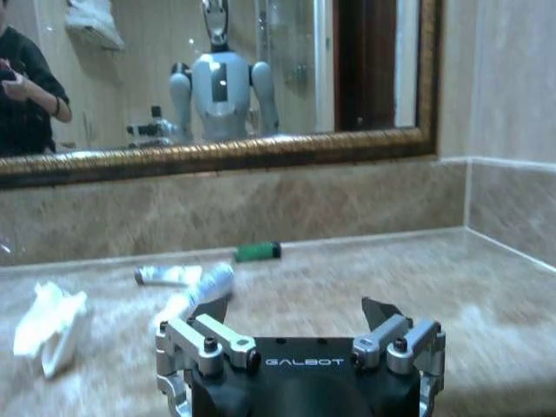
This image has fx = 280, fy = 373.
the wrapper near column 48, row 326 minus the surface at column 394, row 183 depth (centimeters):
-28.7
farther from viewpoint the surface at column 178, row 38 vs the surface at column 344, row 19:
surface at column 178, row 38
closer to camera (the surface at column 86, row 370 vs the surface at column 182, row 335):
surface at column 182, row 335
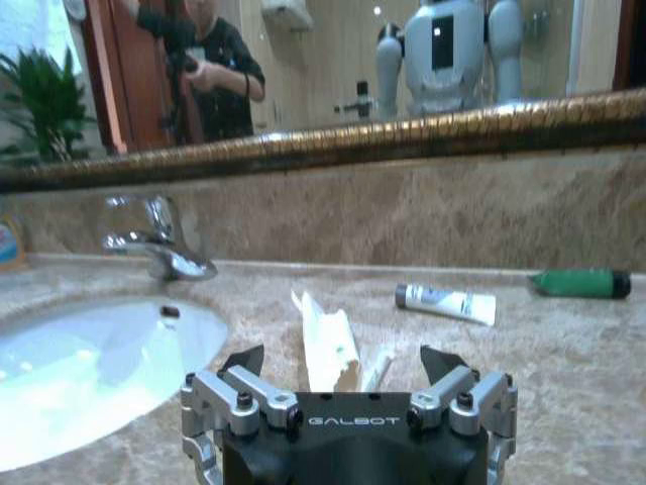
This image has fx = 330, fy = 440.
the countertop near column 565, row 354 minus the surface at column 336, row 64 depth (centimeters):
-272.1
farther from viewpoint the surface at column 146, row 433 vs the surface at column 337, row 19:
surface at column 337, row 19
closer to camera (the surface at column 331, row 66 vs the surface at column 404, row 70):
surface at column 404, row 70
